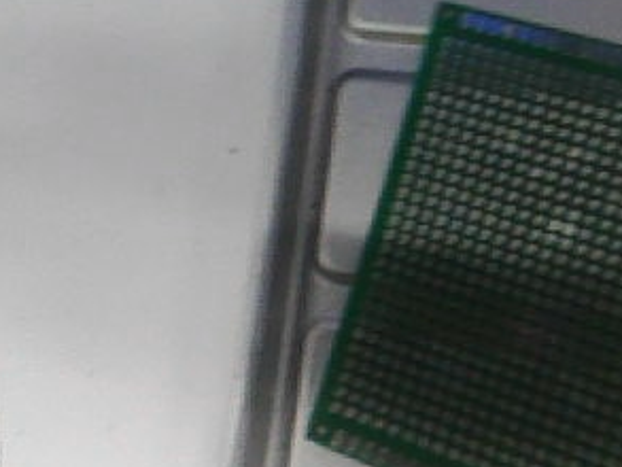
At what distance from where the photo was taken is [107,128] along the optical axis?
20.3cm

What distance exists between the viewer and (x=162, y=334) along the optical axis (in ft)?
0.64

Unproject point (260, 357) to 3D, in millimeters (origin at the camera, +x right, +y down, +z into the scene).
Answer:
(-9, 22, 187)

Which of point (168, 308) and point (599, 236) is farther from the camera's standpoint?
point (168, 308)

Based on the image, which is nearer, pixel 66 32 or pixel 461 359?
pixel 461 359

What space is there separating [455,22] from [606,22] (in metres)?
0.03

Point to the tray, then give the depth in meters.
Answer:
(321, 11), 0.190 meters

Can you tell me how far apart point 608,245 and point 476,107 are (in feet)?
0.10

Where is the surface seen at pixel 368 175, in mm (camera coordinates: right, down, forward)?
(10, -10, 188)

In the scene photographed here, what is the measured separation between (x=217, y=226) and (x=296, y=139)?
0.02m

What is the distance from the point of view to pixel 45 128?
20.6 centimetres

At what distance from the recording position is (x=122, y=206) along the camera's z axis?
0.20m

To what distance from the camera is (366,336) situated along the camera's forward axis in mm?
182

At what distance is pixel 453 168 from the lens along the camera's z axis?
18.1cm

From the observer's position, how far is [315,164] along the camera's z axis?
189 mm

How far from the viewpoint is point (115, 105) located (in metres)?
0.20

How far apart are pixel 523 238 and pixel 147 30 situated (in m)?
0.08
